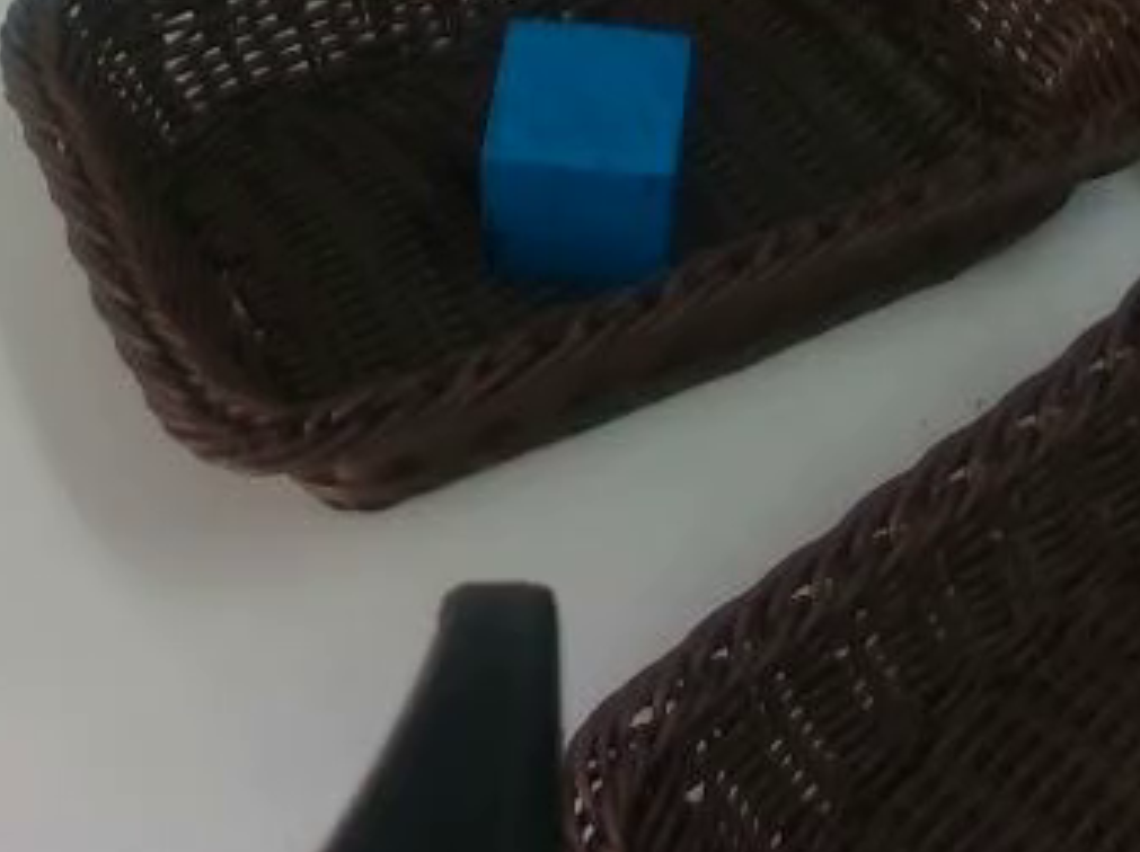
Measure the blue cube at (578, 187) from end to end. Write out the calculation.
True span ~ 6.8 cm
Opposite edges: (569, 281), (594, 25)
Span in pixels = sqrt((594 - 569)**2 + (281 - 25)**2) = 257 px
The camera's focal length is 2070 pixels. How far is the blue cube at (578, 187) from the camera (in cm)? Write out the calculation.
Distance from the camera = focal length * true span / span in pixels = 2070 * 6.8 / 257 = 54.8 cm
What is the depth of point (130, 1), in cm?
57.9
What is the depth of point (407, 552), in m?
0.52
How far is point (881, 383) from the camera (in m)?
0.55
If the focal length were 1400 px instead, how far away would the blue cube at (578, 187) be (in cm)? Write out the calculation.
Distance from the camera = focal length * true span / span in pixels = 1400 * 6.8 / 257 = 37.0 cm
